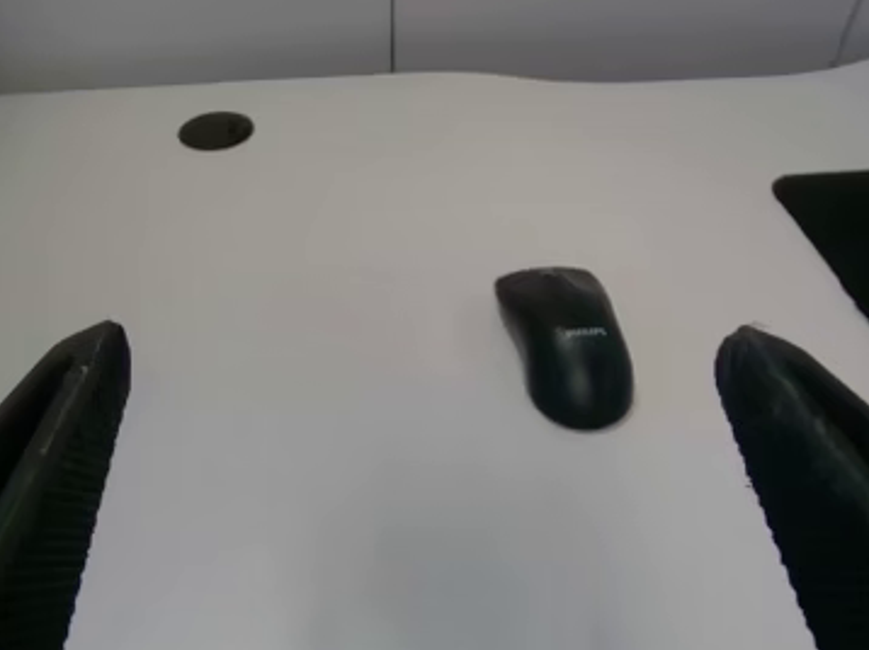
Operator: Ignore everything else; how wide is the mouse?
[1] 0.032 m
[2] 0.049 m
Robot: 2
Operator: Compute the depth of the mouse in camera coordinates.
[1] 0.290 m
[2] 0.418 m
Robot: 2
